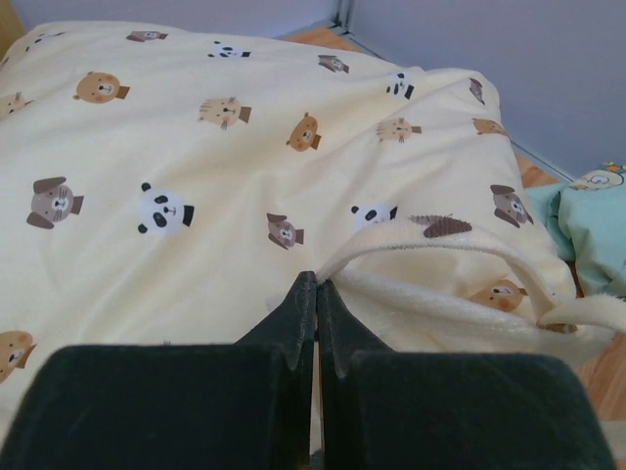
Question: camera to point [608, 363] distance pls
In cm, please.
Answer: 38.1 centimetres.

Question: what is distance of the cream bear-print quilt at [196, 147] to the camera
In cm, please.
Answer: 22.6 centimetres.

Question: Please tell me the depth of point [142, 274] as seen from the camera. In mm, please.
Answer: 201 millimetres.

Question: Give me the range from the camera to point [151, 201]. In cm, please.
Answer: 21.2 centimetres.

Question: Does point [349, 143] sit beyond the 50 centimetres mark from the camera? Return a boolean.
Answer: False

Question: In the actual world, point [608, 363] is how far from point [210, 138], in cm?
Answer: 43.1 centimetres.

